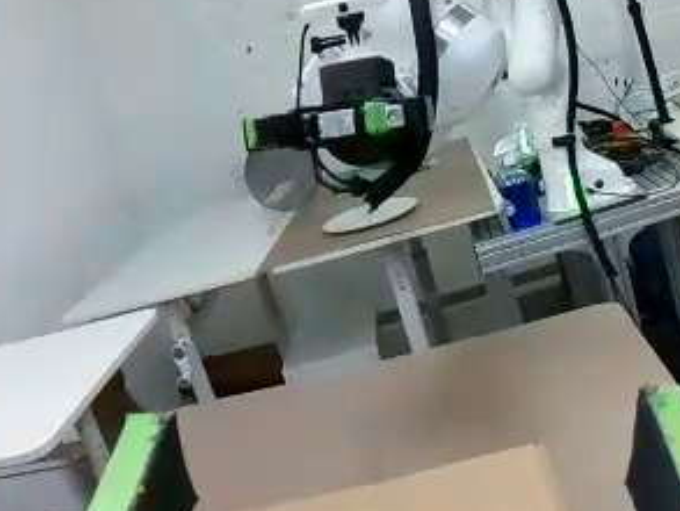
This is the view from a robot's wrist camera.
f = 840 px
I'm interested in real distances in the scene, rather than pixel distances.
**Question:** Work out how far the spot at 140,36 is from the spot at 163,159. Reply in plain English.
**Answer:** Straight-line distance, the spot at 140,36 to the spot at 163,159: 0.50 m.

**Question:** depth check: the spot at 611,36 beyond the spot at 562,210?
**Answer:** Yes.

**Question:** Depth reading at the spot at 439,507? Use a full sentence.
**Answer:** From the viewpoint of this photo, the spot at 439,507 is 0.49 m away.

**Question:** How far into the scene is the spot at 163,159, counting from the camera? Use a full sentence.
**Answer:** The camera is separated from the spot at 163,159 by 3.28 m.

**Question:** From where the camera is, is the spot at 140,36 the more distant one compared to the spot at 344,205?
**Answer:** Yes.

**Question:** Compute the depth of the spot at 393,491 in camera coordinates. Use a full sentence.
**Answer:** Looking through the camera, the spot at 393,491 is about 0.52 m away.

